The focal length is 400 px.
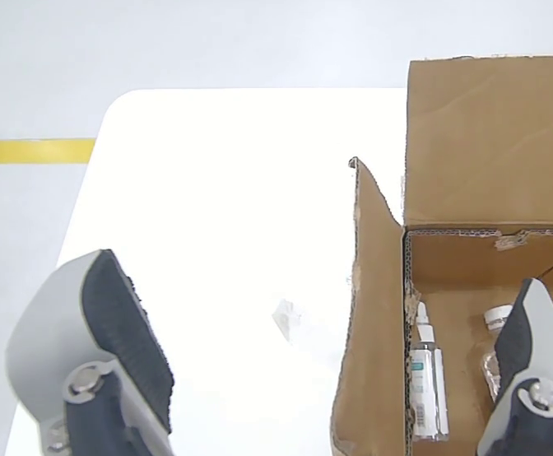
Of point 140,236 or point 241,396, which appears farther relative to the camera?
point 140,236

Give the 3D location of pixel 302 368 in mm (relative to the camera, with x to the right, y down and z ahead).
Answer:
(29, 160, 439)

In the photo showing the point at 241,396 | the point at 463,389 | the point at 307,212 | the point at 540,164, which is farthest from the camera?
the point at 307,212

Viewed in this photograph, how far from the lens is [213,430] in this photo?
17.19 inches

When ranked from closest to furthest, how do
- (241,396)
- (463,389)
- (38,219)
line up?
1. (463,389)
2. (241,396)
3. (38,219)

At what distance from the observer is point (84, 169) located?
1.428 m

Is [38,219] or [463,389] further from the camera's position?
[38,219]

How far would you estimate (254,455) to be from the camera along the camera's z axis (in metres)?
0.415

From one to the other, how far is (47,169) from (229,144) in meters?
1.150

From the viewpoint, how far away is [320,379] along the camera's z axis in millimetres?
431

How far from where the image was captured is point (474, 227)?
0.300m

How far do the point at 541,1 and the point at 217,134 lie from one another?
54.42 inches

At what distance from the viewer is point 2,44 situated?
5.858ft

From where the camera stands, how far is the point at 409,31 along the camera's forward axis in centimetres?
135.6

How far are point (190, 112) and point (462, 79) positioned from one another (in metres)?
0.442

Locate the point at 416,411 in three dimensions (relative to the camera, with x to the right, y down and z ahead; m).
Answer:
(0.136, 0.180, 0.357)

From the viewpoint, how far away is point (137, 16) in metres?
1.667

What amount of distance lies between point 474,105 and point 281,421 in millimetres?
365

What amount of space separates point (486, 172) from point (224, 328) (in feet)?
1.110

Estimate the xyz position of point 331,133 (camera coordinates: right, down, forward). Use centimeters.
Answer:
(7.6, -12.9, 54.8)

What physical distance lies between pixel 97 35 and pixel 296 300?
5.367 ft

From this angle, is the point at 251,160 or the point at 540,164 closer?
the point at 540,164

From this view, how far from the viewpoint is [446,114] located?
27.3 cm
